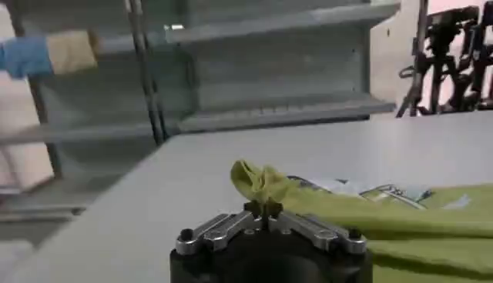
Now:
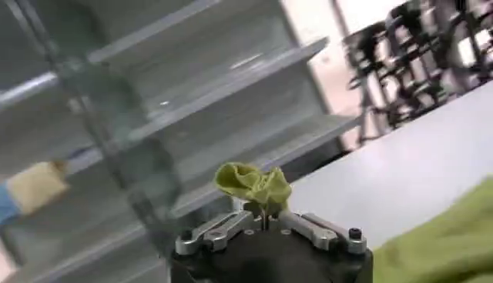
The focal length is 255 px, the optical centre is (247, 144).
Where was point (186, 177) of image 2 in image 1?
[205, 102]
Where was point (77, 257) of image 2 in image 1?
[88, 130]
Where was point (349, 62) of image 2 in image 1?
[412, 48]
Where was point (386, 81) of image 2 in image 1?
[446, 77]
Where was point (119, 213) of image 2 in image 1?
[136, 111]
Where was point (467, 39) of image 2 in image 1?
out of view
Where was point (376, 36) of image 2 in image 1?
[460, 24]
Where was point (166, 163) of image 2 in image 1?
[192, 82]
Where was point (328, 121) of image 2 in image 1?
[364, 99]
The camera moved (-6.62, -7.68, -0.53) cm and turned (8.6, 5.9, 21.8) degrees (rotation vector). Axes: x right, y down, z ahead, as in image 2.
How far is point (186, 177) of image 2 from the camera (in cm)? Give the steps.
Same point in image 1: (205, 102)
Lens distortion: small
With the camera's turn undone = (205, 102) rotated by (-8.6, -5.9, -21.8) degrees = (173, 163)
Disparity in y = 163 - 177 = -14 px
Pixels from centre = 163 - 144 = 19 px
Depth = (focal length * move down - pixels from centre * move ahead) / disparity = (255 * (-7.68) - 19 * (-0.53)) / (-14) = (-1958.4 - (-10.07)) / (-14) = -1948.33 / (-14) = 139.2 cm
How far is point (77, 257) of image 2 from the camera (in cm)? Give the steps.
Same point in image 1: (88, 130)
Lens distortion: small
With the camera's turn undone = (88, 130) rotated by (-8.6, -5.9, -21.8) degrees = (60, 239)
Disparity in y = 239 - 257 = -18 px
Pixels from centre = 239 - 144 = 95 px
Depth = (focal length * move down - pixels from centre * move ahead) / disparity = (255 * (-7.68) - 95 * (-0.53)) / (-18) = (-1958.4 - (-50.35)) / (-18) = -1908.05 / (-18) = 106.0 cm
